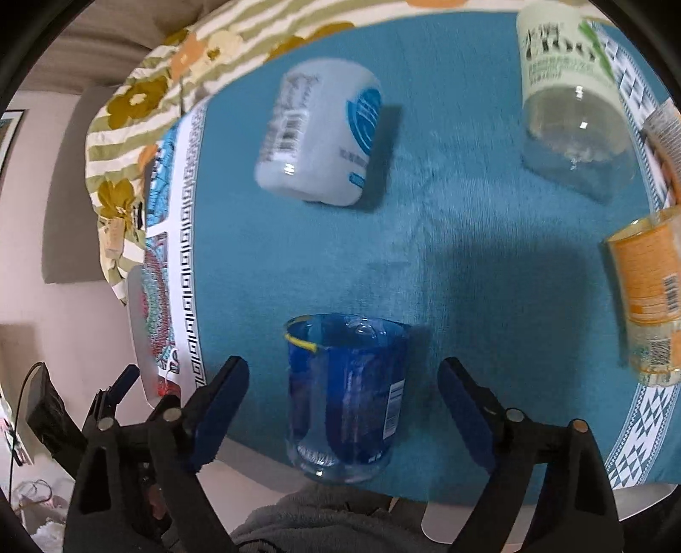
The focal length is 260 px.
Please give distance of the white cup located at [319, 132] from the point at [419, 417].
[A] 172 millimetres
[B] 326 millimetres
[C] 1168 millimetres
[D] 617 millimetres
[A] 172 millimetres
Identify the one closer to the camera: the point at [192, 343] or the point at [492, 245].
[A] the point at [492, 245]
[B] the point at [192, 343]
[A] the point at [492, 245]
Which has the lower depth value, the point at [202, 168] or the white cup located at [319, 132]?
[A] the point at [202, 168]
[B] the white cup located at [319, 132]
[B] the white cup located at [319, 132]
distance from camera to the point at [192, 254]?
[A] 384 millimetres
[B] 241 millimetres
[B] 241 millimetres
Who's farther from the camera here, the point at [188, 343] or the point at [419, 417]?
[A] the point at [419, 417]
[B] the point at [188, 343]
[B] the point at [188, 343]
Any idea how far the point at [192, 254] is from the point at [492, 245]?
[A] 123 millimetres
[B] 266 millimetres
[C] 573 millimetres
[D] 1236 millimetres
[B] 266 millimetres
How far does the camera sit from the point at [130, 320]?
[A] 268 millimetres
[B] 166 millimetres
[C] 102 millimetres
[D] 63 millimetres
[A] 268 millimetres
